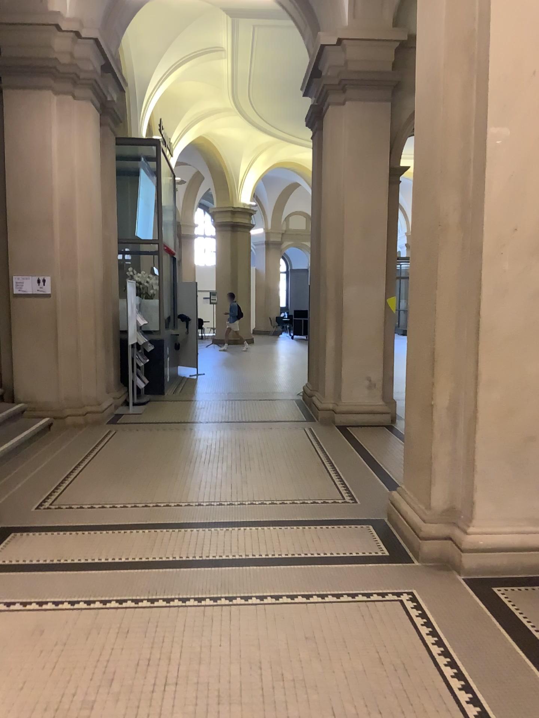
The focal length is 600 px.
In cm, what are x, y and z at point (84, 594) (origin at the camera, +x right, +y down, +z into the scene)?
(-96, 128, 312)

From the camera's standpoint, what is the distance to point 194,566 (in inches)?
136

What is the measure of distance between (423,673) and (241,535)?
5.42ft

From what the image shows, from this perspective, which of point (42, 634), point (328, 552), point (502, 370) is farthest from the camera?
point (328, 552)

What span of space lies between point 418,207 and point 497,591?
228 cm

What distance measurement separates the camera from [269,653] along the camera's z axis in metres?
2.62

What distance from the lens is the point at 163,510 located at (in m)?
4.33

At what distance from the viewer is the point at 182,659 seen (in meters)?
2.57

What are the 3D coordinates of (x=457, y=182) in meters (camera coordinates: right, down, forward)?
(1.09, -0.97, 3.43)

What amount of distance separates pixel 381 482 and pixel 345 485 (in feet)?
0.97

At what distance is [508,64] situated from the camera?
325cm

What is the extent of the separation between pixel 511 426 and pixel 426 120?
6.27 feet

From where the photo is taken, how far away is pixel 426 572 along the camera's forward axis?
3406 mm

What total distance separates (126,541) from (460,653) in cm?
212

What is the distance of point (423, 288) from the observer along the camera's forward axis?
143 inches

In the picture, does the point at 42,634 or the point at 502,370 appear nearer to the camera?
the point at 42,634

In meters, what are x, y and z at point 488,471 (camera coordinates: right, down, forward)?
(1.28, 0.70, 3.46)

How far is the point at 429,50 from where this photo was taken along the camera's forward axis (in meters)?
3.65

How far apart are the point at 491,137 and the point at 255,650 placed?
2892 millimetres

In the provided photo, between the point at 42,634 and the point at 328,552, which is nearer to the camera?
the point at 42,634

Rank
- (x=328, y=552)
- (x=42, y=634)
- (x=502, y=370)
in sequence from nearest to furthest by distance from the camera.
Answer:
1. (x=42, y=634)
2. (x=502, y=370)
3. (x=328, y=552)

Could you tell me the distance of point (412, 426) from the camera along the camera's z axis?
4012 millimetres
